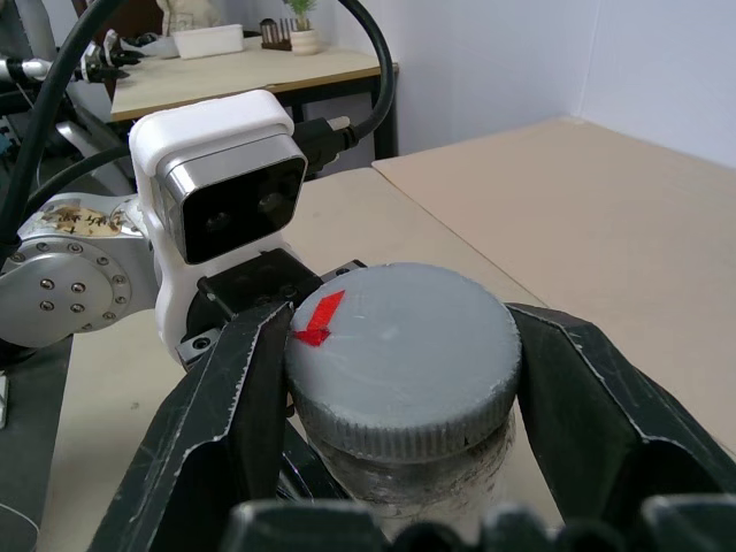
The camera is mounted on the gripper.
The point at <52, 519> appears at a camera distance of 0.258m.
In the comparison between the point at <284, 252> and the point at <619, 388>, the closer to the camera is the point at <619, 388>.
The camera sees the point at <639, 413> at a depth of 0.060m.
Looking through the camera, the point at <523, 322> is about 0.090m away.
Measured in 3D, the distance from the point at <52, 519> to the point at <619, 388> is 0.314m.
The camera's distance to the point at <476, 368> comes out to 0.085m.
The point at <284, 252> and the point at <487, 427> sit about 0.118m from each other.
